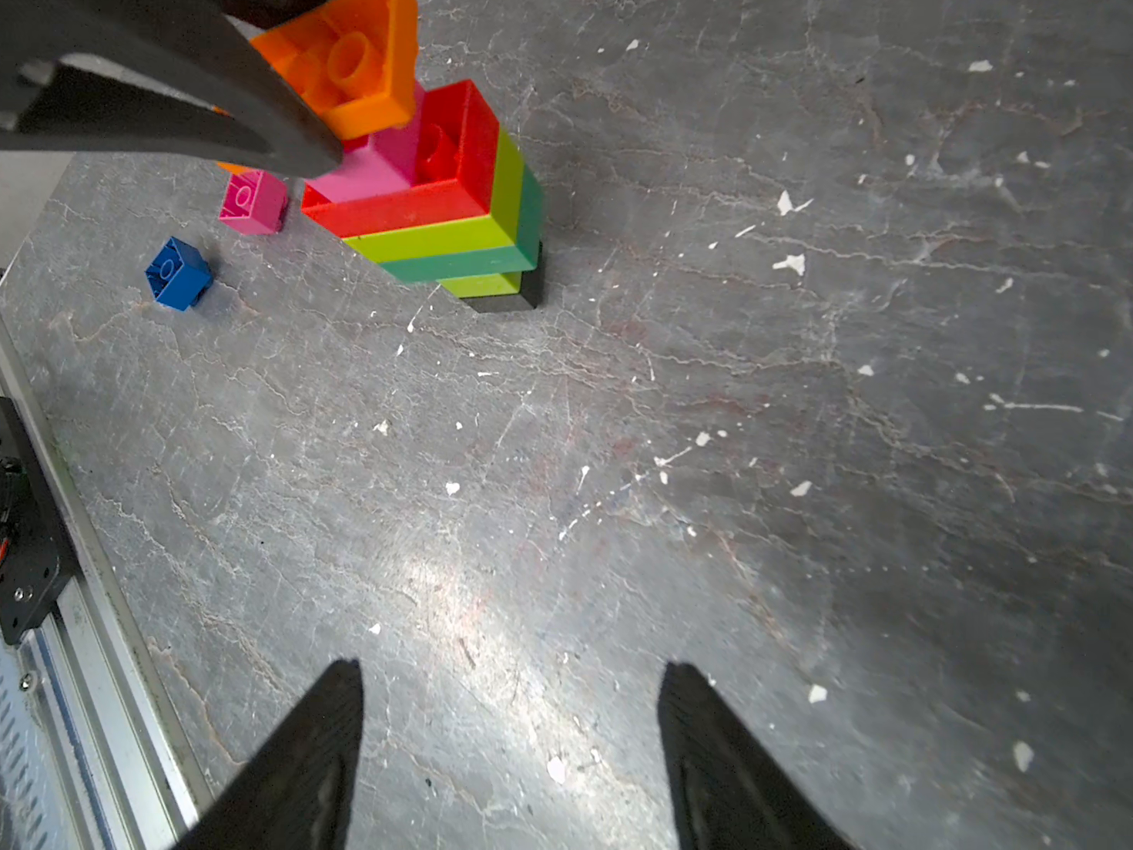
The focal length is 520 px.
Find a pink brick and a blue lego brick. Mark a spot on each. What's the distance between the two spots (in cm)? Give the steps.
Pink brick: pixel (254, 203), depth ≈ 32.2 cm
Blue lego brick: pixel (177, 273), depth ≈ 34.0 cm
Gap across the image ≈ 7.0 cm
Depth gap = 34.0 - 32.2 = 1.8 cm
Distance = sqrt(gap across the image^2 + depth gap^2) = sqrt(7.0^2 + 1.8^2) = 7.2 cm
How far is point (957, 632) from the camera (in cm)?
16.0
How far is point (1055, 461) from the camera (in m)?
0.16
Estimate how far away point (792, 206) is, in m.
0.21
